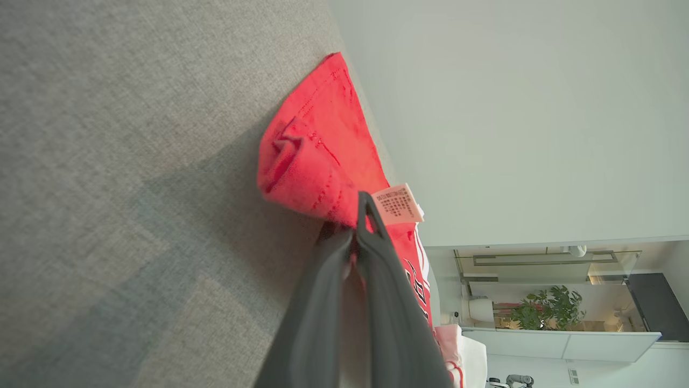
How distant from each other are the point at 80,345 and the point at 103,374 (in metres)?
0.01

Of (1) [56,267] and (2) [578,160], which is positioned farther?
(2) [578,160]

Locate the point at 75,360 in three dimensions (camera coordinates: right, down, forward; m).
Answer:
(-0.089, 0.057, 0.079)

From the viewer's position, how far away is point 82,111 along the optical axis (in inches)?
3.36

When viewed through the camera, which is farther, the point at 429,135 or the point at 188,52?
the point at 429,135

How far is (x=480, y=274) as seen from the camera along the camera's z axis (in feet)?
12.47

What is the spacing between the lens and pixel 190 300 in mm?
112

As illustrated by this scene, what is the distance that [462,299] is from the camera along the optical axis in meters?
3.85

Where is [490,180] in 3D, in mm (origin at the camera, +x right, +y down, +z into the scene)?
(401, -17, 725)

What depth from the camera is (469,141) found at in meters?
0.67

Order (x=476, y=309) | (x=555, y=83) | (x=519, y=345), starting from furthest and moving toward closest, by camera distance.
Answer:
(x=476, y=309)
(x=519, y=345)
(x=555, y=83)

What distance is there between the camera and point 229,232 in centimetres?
13.0

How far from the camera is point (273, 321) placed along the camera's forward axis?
0.488ft

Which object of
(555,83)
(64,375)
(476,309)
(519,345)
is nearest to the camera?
(64,375)

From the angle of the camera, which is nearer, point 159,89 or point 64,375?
point 64,375

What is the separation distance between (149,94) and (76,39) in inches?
1.07

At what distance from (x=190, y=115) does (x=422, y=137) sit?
644mm

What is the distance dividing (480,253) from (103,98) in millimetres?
4141

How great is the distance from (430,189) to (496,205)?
0.19m

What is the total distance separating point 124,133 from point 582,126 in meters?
0.78

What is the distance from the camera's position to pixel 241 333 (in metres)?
0.13

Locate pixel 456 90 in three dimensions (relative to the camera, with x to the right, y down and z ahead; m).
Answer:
(0.242, -0.210, 0.569)

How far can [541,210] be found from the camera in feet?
2.42
